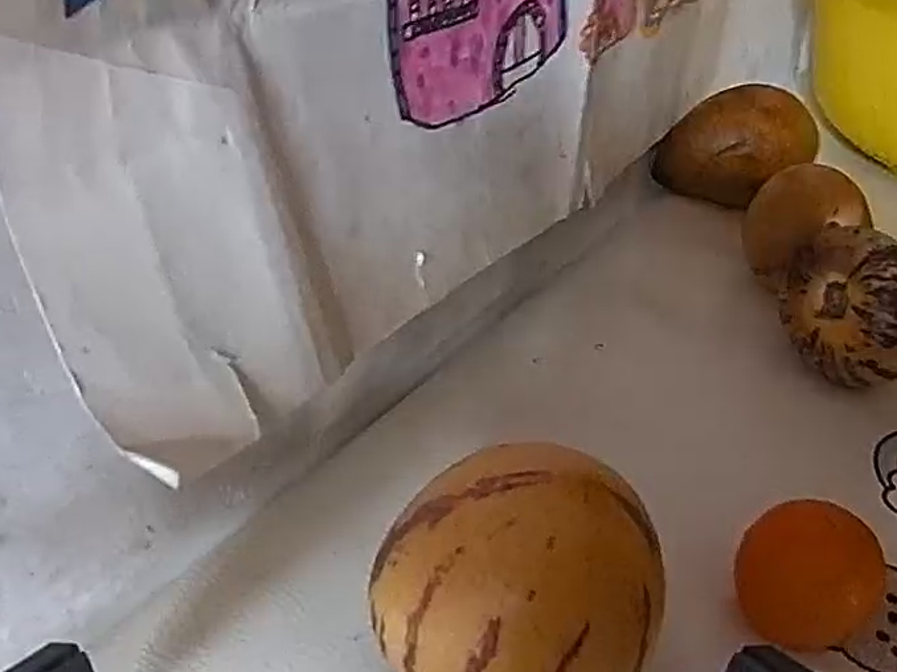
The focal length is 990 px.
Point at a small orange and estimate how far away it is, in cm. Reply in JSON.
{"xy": [807, 570], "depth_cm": 18.7}
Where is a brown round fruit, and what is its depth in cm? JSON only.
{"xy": [520, 576], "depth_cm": 15.3}
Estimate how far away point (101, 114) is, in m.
0.137
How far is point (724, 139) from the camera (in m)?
0.364
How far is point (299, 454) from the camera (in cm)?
22.5
